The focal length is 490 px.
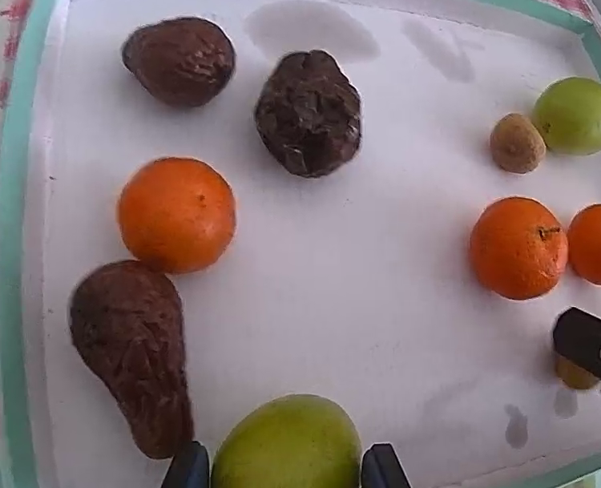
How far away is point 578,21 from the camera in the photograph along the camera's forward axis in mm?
243

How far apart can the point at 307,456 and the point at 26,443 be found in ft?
0.252

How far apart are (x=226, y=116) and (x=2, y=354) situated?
0.116 meters

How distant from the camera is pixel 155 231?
0.133 metres

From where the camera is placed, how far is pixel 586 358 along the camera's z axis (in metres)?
0.145

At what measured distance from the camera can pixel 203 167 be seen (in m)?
0.144

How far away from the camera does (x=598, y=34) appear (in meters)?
0.240

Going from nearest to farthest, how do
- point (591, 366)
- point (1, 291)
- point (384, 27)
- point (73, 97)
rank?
point (1, 291) < point (591, 366) < point (73, 97) < point (384, 27)

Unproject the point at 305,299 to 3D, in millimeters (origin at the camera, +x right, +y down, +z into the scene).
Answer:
(2, 19, 164)

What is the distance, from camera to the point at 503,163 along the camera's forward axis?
20.5 cm

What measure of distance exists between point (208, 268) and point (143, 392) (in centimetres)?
5.2

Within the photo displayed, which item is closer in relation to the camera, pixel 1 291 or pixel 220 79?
pixel 1 291

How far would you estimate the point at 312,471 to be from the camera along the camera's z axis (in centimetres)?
10.4

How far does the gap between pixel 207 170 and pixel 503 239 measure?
4.03 inches

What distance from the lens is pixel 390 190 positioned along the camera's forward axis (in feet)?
0.619

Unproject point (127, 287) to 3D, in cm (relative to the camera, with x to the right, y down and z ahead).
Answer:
(-4.5, 1.1, 12.3)

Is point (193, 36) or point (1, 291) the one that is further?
point (193, 36)

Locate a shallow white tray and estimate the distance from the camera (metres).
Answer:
[349, 322], 0.165 metres

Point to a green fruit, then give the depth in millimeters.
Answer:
[286, 473], 103 millimeters
